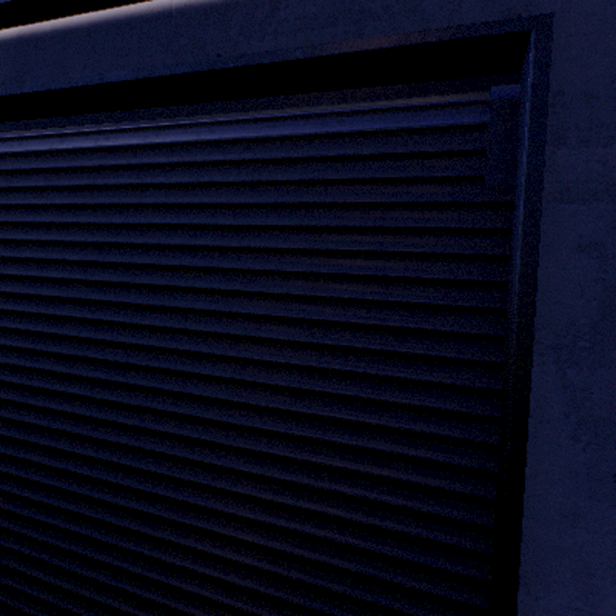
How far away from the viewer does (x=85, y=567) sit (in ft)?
11.0

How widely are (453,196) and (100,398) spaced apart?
2.59m

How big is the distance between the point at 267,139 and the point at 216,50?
0.58m

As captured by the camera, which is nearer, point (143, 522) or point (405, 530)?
point (405, 530)

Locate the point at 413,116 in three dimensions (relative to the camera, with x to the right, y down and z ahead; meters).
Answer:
(0.57, -1.06, 2.76)

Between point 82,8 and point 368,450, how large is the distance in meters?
3.25

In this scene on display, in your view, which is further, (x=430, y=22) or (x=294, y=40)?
(x=294, y=40)

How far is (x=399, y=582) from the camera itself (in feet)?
9.14

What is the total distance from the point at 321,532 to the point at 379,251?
63.9 inches

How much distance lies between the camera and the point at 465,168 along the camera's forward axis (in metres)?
2.68

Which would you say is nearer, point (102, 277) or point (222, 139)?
point (222, 139)

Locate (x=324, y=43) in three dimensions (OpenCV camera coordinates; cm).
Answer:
(8, -138, 253)

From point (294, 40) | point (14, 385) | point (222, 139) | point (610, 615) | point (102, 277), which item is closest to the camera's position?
point (610, 615)

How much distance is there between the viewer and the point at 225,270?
305cm

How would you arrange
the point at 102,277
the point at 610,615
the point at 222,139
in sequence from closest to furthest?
the point at 610,615 < the point at 222,139 < the point at 102,277

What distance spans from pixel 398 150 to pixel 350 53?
58 cm

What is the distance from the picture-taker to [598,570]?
7.48 ft

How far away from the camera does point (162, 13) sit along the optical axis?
2846mm

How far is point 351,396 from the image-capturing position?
9.34 ft

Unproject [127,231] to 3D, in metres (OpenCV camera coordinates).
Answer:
(-1.26, -0.53, 3.25)

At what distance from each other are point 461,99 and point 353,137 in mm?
593

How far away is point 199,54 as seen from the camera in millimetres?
2779

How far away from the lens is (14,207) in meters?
3.54
